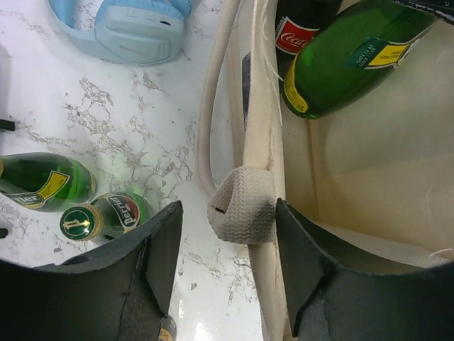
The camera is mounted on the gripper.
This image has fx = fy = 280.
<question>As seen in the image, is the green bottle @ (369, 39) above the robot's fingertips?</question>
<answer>Yep.</answer>
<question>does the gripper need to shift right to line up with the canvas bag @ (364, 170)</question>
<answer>Yep.</answer>
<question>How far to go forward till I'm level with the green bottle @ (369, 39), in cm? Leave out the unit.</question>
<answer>10.9</answer>
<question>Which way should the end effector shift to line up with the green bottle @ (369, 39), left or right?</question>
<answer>right</answer>
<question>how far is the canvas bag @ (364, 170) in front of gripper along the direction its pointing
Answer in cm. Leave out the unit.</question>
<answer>9.1</answer>
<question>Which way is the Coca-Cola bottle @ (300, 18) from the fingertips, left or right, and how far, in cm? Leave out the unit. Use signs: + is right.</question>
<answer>6.9</answer>
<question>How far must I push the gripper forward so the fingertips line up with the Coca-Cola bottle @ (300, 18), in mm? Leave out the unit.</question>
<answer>202</answer>
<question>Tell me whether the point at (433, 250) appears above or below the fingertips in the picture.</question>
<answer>Below.</answer>
